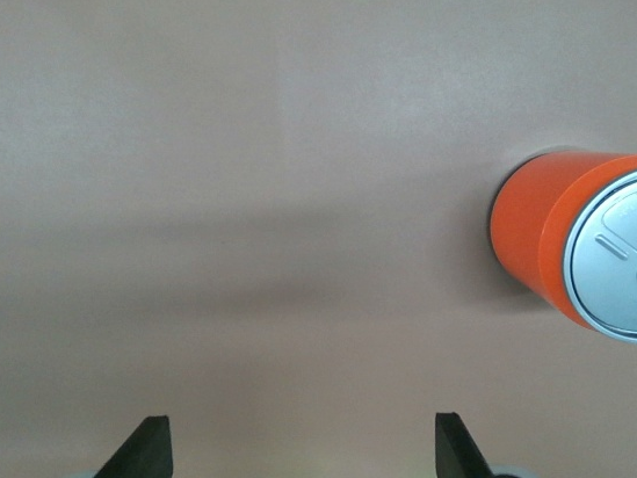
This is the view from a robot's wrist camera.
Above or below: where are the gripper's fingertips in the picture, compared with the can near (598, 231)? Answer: Below
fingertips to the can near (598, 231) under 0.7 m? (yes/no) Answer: Yes
